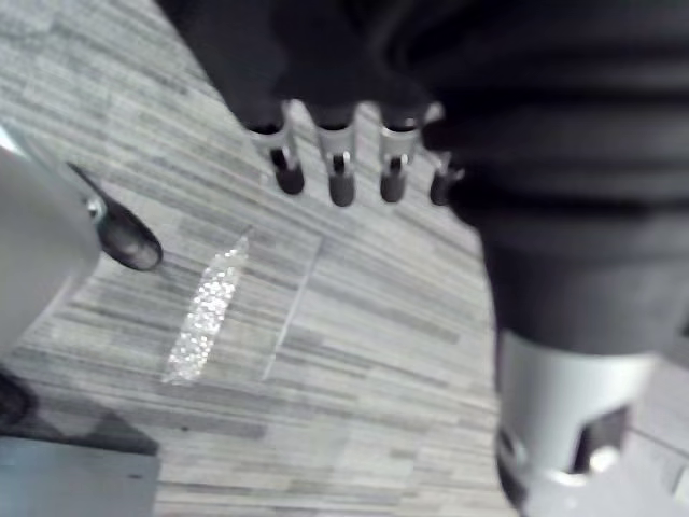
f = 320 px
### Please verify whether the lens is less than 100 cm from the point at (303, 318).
Yes.

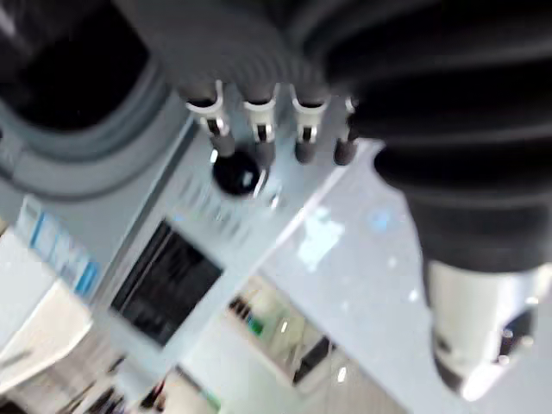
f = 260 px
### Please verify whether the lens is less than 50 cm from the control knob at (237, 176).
Yes.

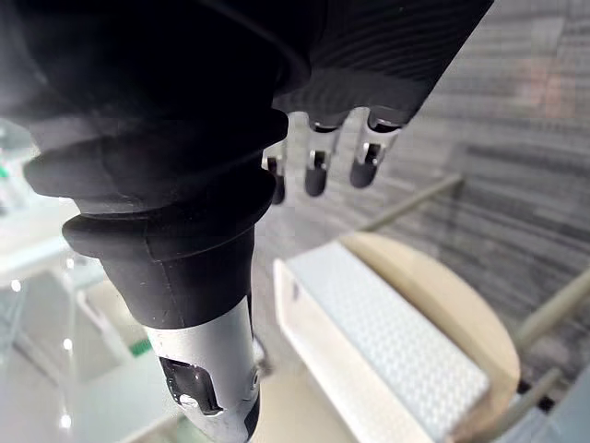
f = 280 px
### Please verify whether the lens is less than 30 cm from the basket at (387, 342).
No.

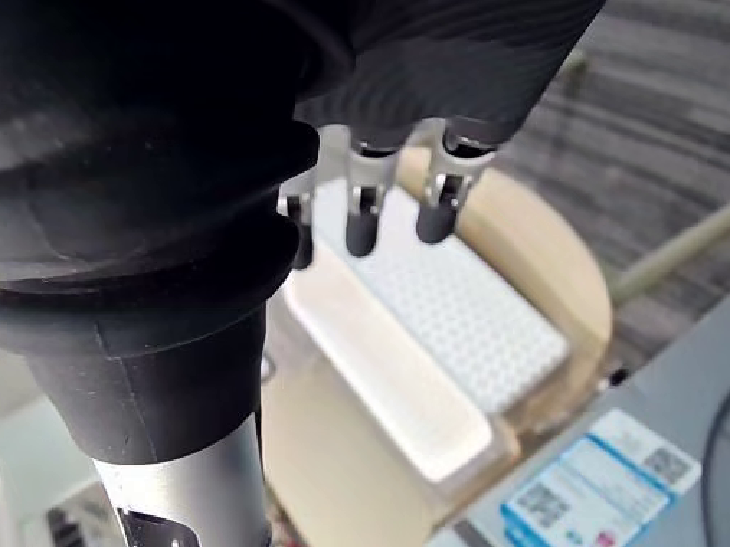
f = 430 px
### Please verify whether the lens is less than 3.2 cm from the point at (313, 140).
No.

